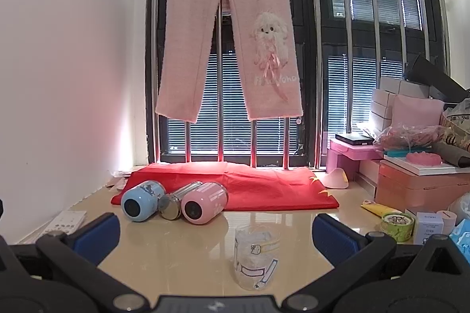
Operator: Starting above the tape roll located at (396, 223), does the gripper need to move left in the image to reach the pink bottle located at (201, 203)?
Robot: yes
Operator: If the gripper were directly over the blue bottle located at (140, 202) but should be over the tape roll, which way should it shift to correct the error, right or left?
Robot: right
